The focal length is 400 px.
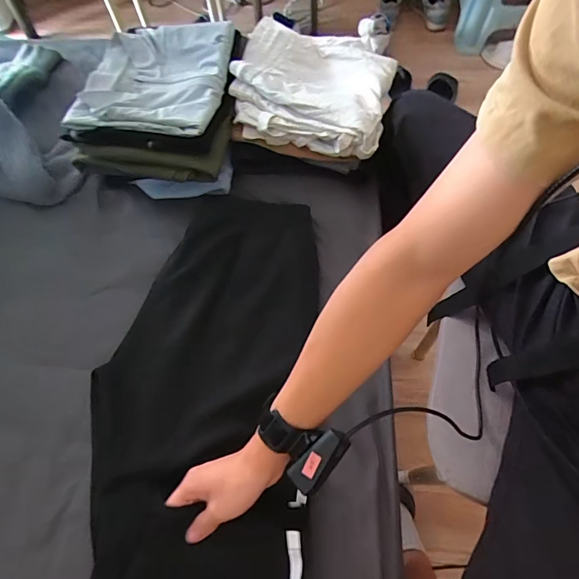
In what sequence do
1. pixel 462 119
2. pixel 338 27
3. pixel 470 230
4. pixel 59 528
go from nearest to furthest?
pixel 470 230, pixel 59 528, pixel 462 119, pixel 338 27

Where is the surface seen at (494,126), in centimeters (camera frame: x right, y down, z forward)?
(13.4, -10.7, 26.3)

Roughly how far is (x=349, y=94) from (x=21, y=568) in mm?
823

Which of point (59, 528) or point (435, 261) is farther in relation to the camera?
point (59, 528)

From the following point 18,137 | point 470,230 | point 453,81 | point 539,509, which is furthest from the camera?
point 453,81

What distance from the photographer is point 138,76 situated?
2.423 feet

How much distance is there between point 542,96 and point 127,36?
2.635 feet

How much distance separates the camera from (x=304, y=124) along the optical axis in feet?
2.201

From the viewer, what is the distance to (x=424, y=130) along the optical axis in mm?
656

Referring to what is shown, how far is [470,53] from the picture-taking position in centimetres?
147.6

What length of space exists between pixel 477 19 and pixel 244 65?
3.779 ft

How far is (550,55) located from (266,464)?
422 mm

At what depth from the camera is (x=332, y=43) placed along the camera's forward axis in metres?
0.791

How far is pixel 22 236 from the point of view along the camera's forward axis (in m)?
0.722

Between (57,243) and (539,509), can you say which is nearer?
(539,509)

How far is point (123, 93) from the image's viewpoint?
70.8cm

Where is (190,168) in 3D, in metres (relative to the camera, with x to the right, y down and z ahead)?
(-0.161, -0.198, 0.658)

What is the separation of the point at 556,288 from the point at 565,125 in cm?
29.8

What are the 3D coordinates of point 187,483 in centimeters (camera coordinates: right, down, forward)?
(-11.6, 22.0, 45.8)

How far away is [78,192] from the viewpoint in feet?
2.509

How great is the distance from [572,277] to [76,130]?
74.1 centimetres

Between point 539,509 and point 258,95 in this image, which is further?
point 258,95

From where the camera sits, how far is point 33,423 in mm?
558
